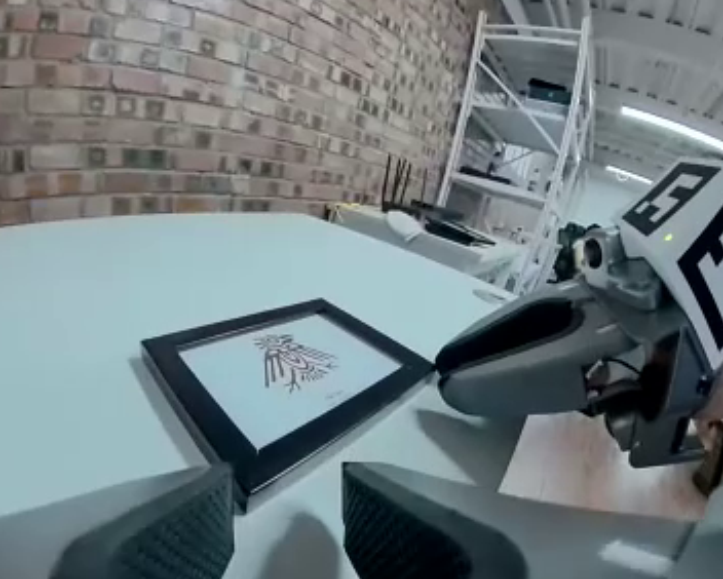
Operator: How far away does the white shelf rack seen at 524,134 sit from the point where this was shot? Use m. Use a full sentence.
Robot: In camera coordinates, the white shelf rack seen at 524,134 has a depth of 1.965 metres.
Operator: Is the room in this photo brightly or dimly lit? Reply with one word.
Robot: Brightly
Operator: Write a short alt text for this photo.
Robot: A framed line drawing lies on a white table between two robot grippers, with a brick wall behind.
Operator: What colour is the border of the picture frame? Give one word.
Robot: Black
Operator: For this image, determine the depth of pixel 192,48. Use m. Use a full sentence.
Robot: The scene depth at pixel 192,48 is 0.596 metres.
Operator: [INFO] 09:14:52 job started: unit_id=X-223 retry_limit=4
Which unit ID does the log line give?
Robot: The unit ID in the log line is X-223.
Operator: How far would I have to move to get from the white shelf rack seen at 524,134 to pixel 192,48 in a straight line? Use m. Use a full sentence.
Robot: Measured point to point, the white shelf rack seen at 524,134 and pixel 192,48 are 2.078 metres apart.
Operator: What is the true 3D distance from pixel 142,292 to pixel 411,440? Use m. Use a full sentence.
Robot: Measured point to point, pixel 142,292 and pixel 411,440 are 0.236 metres apart.
